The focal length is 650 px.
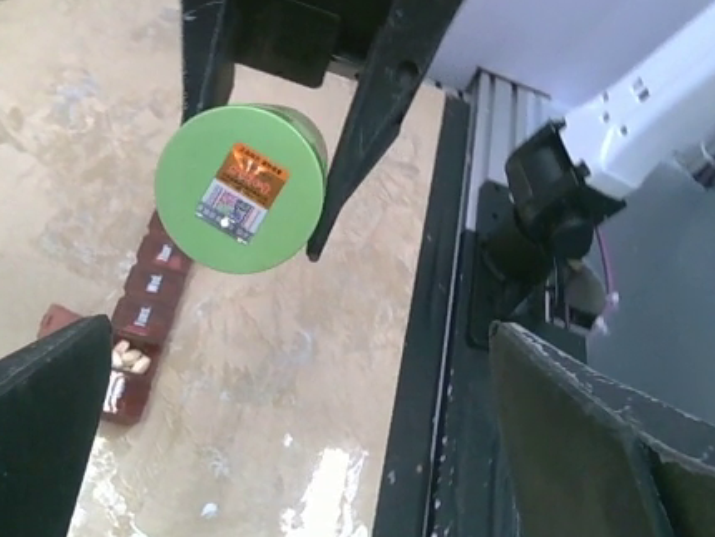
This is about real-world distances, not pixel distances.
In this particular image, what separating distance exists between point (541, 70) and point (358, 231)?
355mm

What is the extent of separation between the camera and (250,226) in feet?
0.609

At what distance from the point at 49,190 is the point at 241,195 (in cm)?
38.5

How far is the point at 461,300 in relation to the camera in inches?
22.65

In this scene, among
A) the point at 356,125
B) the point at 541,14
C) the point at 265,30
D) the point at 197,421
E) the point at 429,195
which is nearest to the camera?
the point at 356,125

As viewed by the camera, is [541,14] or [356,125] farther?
[541,14]

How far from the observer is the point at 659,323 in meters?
0.636

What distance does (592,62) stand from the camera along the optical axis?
0.753 metres

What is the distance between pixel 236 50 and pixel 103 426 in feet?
0.900

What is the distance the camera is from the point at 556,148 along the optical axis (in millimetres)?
502

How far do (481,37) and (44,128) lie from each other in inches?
19.44

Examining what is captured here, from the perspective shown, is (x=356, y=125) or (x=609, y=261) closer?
(x=356, y=125)

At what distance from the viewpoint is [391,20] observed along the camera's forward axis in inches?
8.38

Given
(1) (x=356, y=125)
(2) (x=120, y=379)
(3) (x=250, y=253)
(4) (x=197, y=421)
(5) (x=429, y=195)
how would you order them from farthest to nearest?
1. (5) (x=429, y=195)
2. (4) (x=197, y=421)
3. (2) (x=120, y=379)
4. (1) (x=356, y=125)
5. (3) (x=250, y=253)

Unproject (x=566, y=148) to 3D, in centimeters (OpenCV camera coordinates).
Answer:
(15.9, -9.1, 49.4)

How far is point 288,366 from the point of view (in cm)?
48.9

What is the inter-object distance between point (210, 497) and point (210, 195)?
0.963 ft

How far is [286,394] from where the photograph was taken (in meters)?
0.476

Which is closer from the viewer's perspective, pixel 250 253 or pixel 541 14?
pixel 250 253

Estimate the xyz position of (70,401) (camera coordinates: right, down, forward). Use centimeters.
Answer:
(-5.5, 2.5, 12.3)

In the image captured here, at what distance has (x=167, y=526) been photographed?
1.315 ft

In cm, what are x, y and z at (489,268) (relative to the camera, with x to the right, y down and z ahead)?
(12.0, -0.1, 59.7)

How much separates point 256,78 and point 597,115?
342mm
